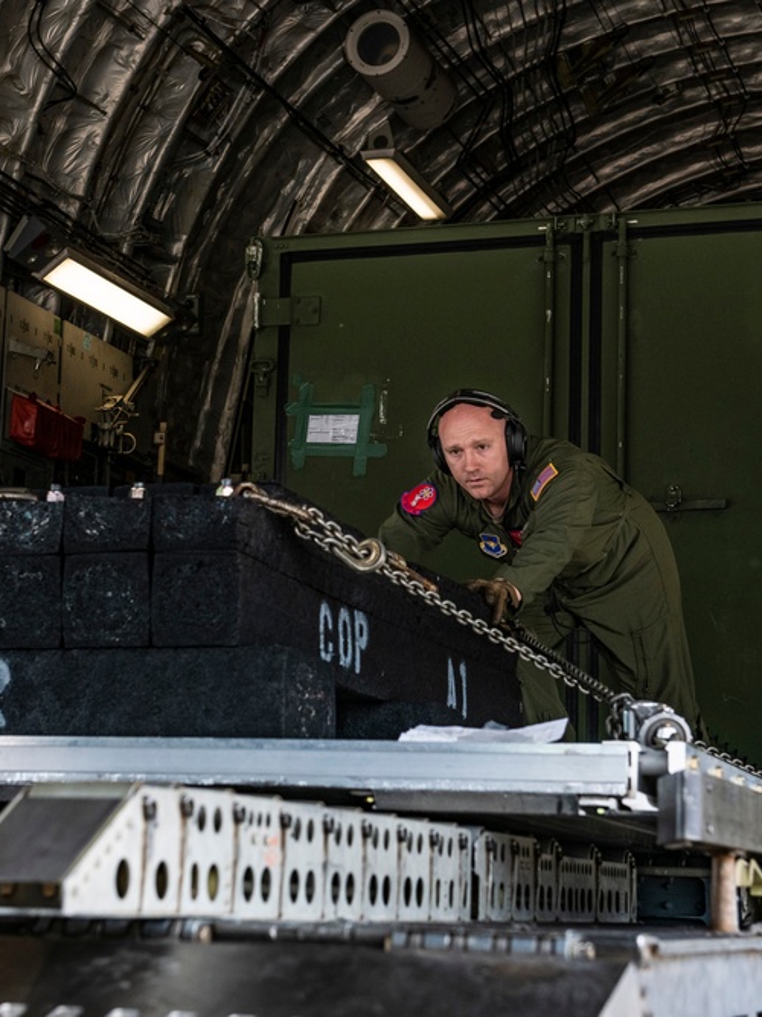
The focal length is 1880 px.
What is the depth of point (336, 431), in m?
8.094
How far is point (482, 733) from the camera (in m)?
2.912
